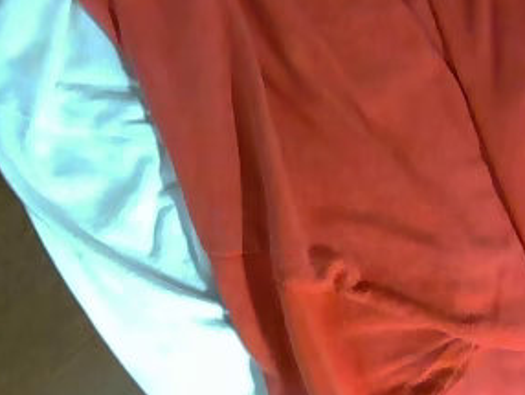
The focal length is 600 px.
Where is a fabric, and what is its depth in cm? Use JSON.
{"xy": [68, 135], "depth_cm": 26.3}
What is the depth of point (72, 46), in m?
0.256
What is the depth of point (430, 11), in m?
0.248
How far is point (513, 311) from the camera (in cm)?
27.3
